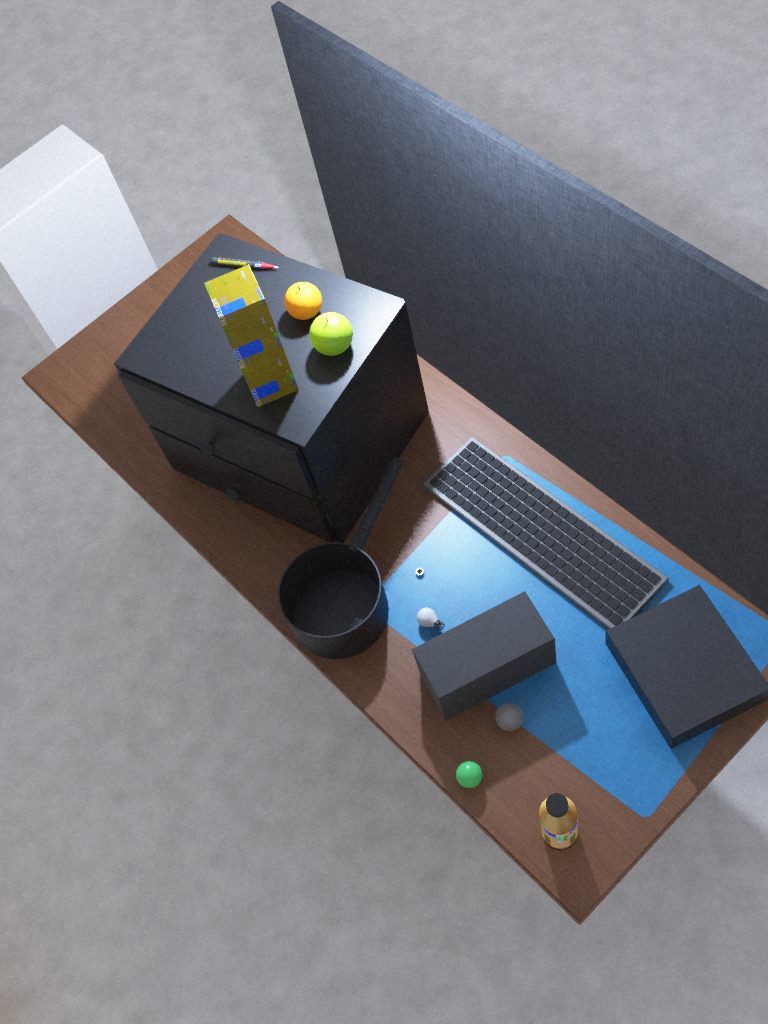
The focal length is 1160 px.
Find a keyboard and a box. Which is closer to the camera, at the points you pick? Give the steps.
Keyboard: at (545, 534), depth ≈ 194.1 cm
Box: at (686, 666), depth ≈ 175.4 cm
Comparison: 175.4 < 194.1
Answer: box
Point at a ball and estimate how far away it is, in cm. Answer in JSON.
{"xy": [469, 774], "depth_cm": 173.7}
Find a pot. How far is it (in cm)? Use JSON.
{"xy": [339, 589], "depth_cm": 196.5}
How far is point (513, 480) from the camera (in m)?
2.00
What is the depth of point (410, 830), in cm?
267.2
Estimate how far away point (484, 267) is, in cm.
229.0
